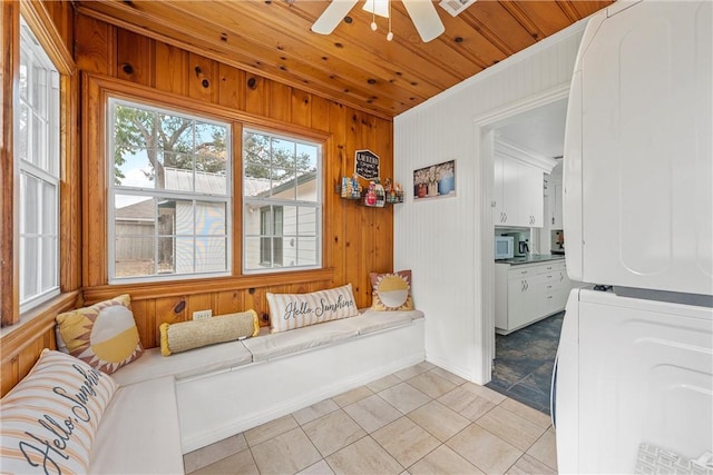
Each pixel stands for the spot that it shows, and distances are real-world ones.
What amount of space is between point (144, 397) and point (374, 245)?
2239 millimetres

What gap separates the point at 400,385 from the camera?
92.2 inches

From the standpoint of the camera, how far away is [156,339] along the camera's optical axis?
1.94 meters

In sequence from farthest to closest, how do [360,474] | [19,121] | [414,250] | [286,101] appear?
[414,250]
[286,101]
[360,474]
[19,121]

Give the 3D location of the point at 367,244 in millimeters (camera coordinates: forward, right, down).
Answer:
(3025, 115, 72)

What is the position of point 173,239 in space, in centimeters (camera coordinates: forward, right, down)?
(207, -136, 2)

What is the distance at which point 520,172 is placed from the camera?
395 cm

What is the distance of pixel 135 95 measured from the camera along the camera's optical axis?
6.16 ft

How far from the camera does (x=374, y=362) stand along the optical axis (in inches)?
95.8

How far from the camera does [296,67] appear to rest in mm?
2258

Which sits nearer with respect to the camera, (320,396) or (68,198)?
(68,198)

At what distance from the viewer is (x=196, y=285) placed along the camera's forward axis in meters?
2.07

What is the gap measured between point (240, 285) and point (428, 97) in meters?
2.44

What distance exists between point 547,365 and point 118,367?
3363mm

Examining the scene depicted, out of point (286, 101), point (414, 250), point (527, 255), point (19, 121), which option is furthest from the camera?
point (527, 255)

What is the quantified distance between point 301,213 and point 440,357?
192 cm

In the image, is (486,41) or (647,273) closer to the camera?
(647,273)

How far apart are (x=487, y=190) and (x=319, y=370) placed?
2007 millimetres

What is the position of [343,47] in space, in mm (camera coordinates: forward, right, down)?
(1992, -91, -1360)

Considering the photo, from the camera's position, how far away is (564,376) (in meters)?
1.01

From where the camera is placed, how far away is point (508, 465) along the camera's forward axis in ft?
5.00

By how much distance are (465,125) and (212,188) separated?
7.18 ft

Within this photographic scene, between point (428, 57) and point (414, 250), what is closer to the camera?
point (428, 57)
